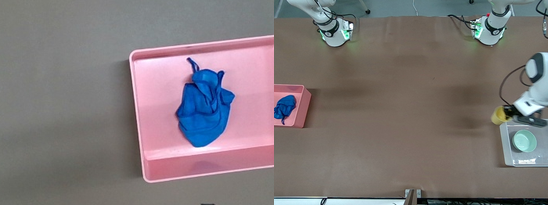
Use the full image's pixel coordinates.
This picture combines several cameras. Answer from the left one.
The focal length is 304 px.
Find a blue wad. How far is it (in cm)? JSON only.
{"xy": [203, 111], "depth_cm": 61.5}
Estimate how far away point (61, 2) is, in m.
0.62
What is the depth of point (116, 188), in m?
0.67
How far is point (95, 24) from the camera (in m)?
0.62
